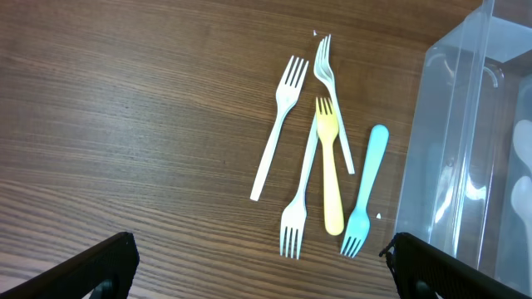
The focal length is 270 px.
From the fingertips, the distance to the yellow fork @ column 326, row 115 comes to 24.2 cm.
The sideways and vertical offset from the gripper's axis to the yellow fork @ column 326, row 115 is 7.0 cm to the right and 3.1 cm down.
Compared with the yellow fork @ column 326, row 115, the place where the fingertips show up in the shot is lower.
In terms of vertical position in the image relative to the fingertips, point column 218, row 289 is further down.
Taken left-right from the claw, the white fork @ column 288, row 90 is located 2.7 cm to the right.
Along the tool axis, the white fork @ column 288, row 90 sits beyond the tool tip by 24.5 cm.
